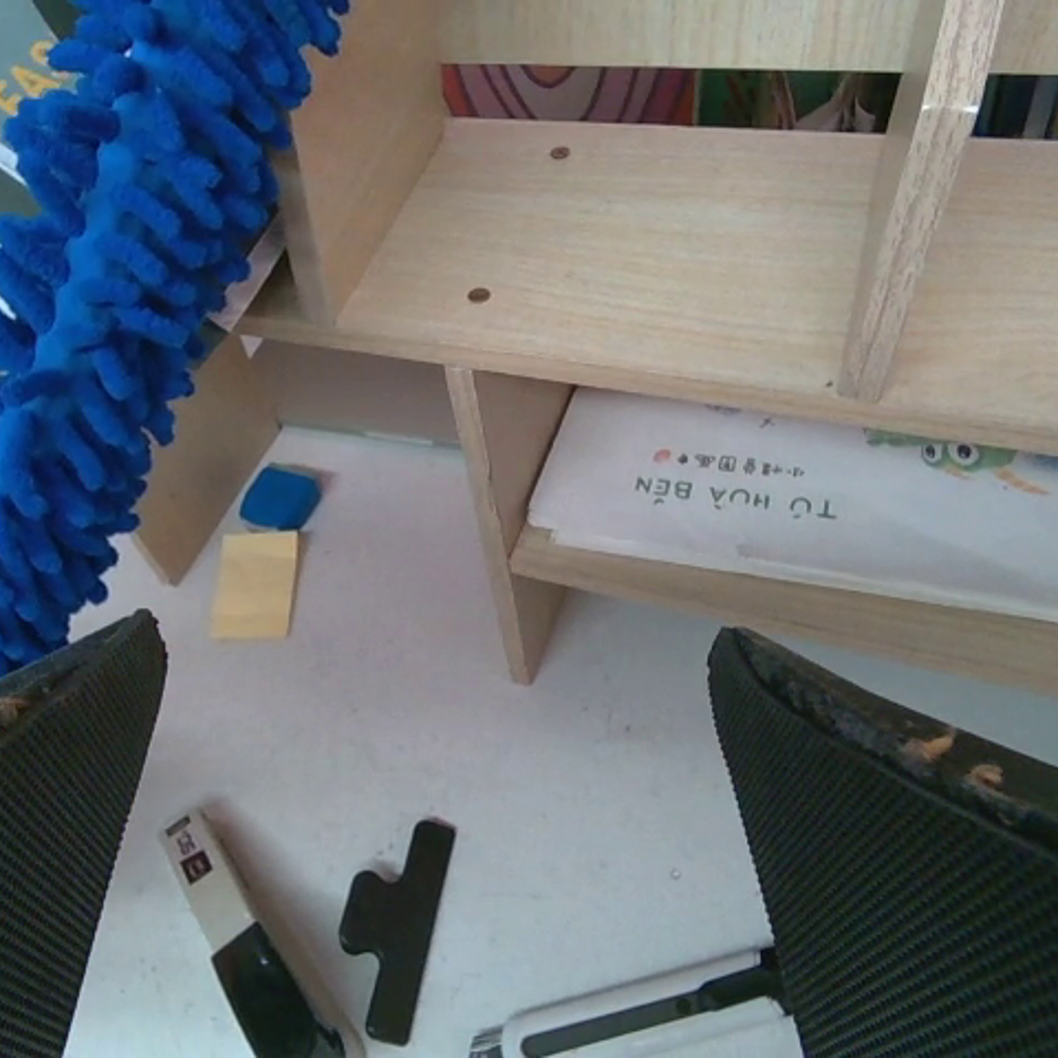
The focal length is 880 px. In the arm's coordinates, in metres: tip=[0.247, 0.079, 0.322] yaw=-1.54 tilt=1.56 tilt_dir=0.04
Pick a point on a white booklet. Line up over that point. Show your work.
White booklet: at (801, 497)
Going straight down, the gripper lands at: (556, 1012)
Error right in the image ≈ 0.124 m
Error up in the image ≈ 0.170 m
Image right, in the arm's axes = (cos(yaw), sin(yaw)) = (cos(-1.54), sin(-1.54)) = (0.031, -1.000)
Image up, in the arm's axes = (-sin(yaw), cos(yaw)) = (1.000, 0.031)
Move = error right × image right + error up × image up = 0.124 × (0.031, -1.000) + 0.170 × (1.000, 0.031) = (0.174, -0.119) m
Goal = tip + move = (0.247, 0.079) + (0.174, -0.119) = (0.421, -0.040) m
Distance to move = √(0.174² + (-0.119)²) = 0.211 m
Lined up already (within 0.02 m)? 0.211 ≥ 0.02, so no
